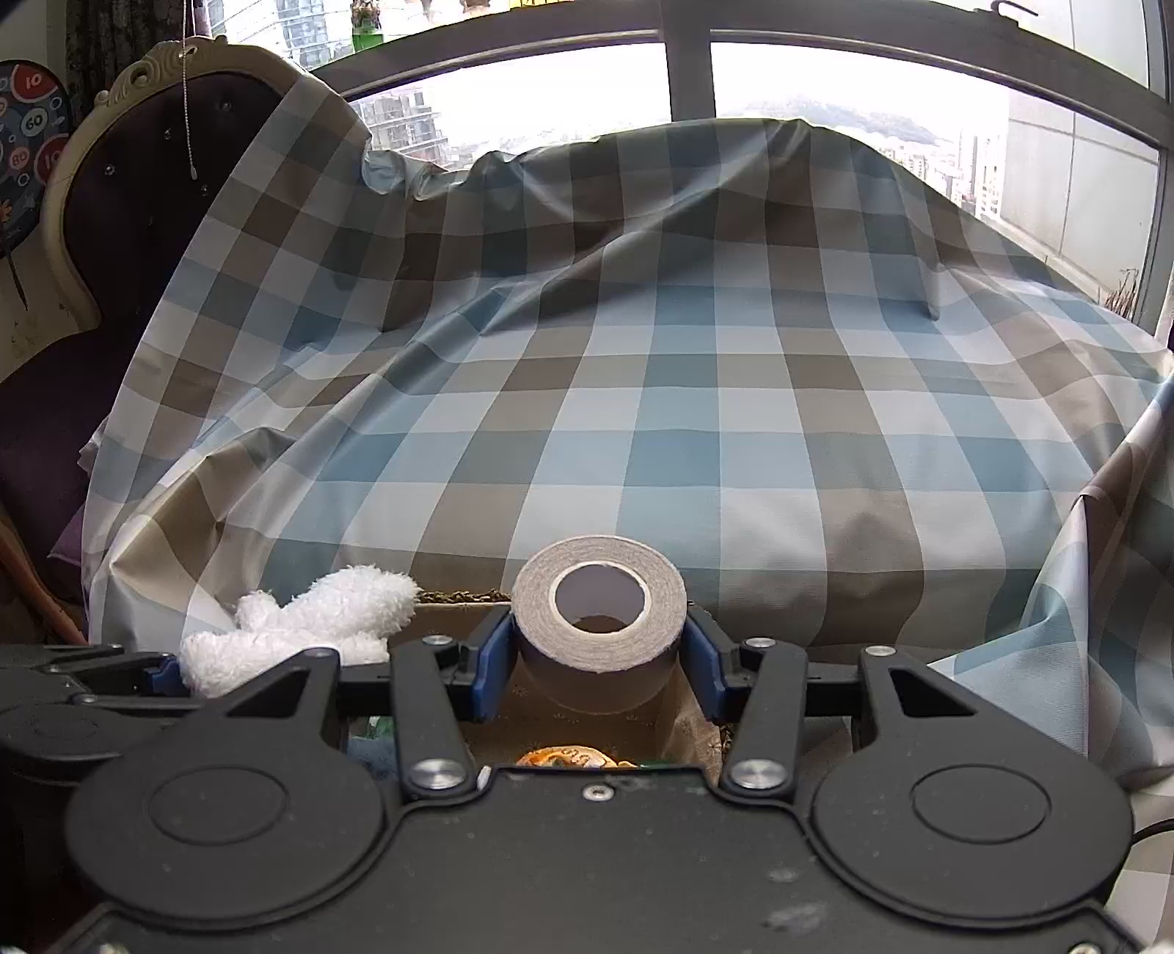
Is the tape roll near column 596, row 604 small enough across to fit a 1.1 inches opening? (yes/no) No
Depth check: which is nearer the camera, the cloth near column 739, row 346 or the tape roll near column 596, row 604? tape roll
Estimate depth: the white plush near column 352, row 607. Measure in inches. 7.9
